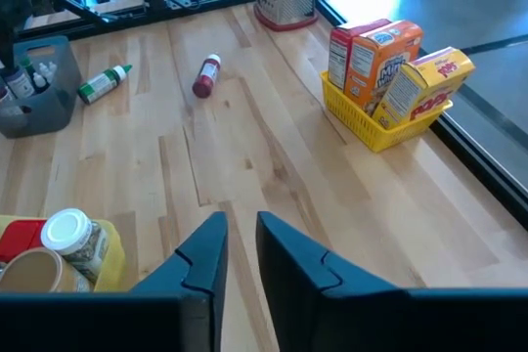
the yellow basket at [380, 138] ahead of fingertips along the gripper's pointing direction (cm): 32
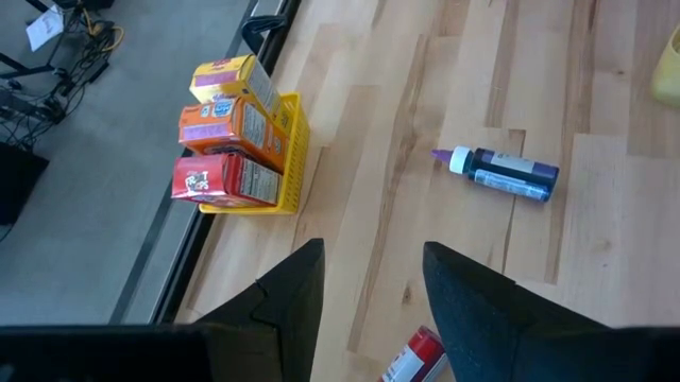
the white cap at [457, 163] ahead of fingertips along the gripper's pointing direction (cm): 24
